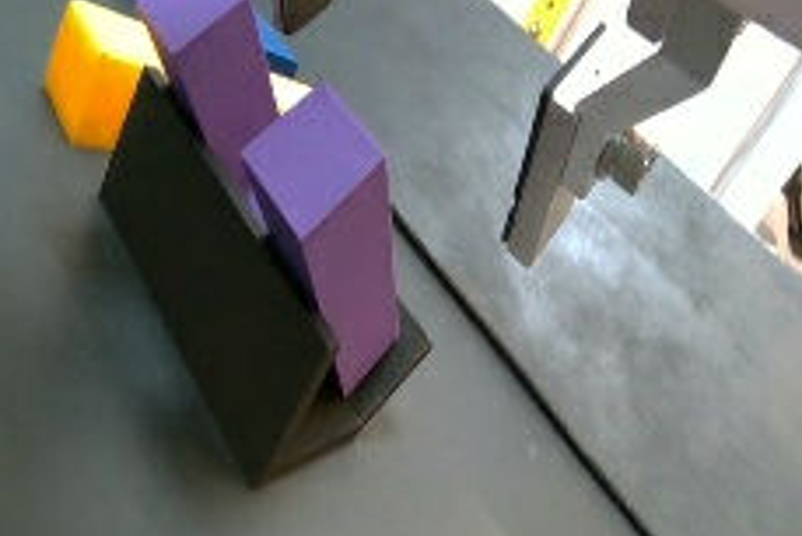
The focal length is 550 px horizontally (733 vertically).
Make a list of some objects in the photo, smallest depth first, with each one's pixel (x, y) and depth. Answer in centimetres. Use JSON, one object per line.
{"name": "purple block", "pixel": [320, 187], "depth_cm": 14.9}
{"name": "black block holder", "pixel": [257, 352], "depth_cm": 17.8}
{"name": "yellow block", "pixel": [99, 54], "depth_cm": 23.2}
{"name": "yellow block", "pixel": [288, 92], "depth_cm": 35.0}
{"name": "blue block", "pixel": [278, 54], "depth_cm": 42.4}

